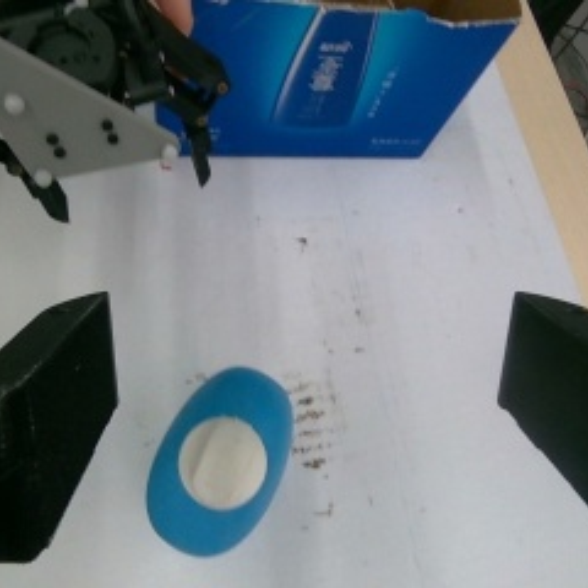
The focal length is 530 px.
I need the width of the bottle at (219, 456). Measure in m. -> approx. 0.050 m
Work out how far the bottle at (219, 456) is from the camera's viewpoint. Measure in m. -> approx. 0.189 m
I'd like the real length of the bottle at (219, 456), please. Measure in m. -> approx. 0.079 m
